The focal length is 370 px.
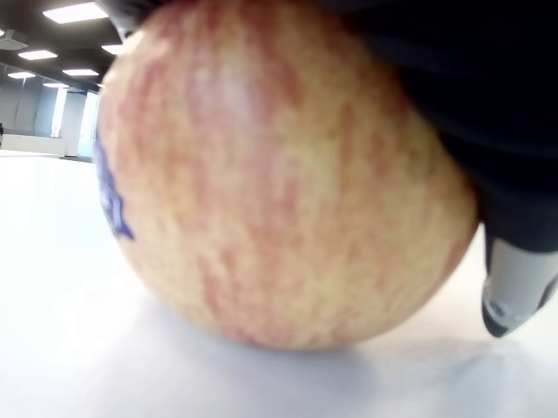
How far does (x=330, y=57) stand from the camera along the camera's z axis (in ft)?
0.187

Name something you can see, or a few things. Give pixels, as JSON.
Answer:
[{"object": "red-and-yellow apple", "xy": [279, 174]}]
